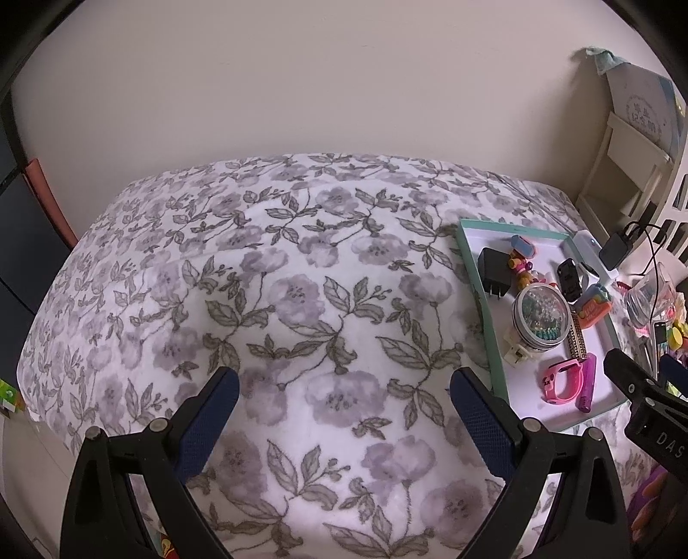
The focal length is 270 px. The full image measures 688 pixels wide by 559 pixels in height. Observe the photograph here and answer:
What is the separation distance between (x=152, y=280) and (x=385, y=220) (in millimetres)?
373

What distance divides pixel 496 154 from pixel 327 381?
59.1 cm

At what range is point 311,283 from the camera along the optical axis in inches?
12.68

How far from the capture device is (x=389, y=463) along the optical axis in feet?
0.66

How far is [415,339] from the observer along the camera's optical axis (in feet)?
0.90

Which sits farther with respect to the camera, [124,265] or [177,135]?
[177,135]

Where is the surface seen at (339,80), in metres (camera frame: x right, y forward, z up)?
(-0.008, 0.405, 0.436)

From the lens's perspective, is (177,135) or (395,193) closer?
(395,193)

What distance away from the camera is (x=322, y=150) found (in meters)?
0.54

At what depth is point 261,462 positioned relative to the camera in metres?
0.20

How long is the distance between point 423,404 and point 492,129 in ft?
1.86

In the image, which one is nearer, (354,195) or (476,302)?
(476,302)

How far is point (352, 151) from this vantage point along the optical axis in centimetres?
52.8

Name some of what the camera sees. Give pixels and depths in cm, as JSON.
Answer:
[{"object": "grey-flowered bedspread", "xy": [267, 301], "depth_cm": 30.9}]

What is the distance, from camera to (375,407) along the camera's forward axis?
0.769ft

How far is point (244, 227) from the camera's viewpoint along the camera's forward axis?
393mm

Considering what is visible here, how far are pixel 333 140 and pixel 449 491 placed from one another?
63.3 centimetres

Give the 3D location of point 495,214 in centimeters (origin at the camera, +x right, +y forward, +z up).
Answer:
(26.7, 39.4, 14.2)
